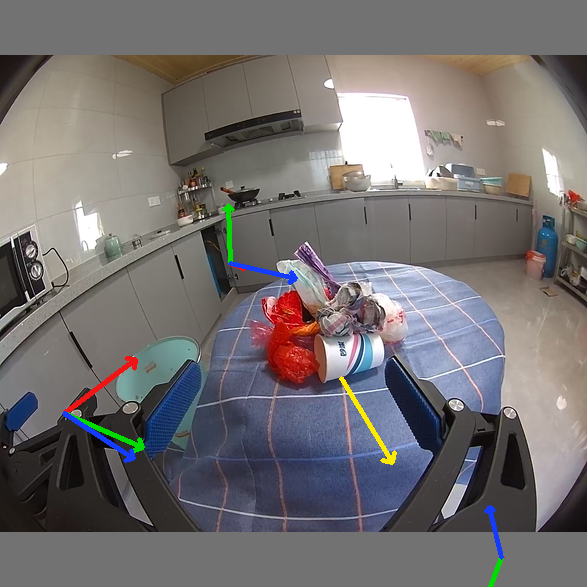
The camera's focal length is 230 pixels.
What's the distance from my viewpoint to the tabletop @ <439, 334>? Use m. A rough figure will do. 0.3 m
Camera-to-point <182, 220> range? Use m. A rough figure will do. 1.7 m
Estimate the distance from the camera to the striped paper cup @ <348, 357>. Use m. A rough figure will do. 0.3 m
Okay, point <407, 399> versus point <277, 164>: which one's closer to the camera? point <407, 399>
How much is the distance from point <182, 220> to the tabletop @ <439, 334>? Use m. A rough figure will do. 1.9 m
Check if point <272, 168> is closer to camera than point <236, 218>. no
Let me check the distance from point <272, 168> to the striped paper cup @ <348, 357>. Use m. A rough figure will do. 2.3 m
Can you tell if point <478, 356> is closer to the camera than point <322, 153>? yes
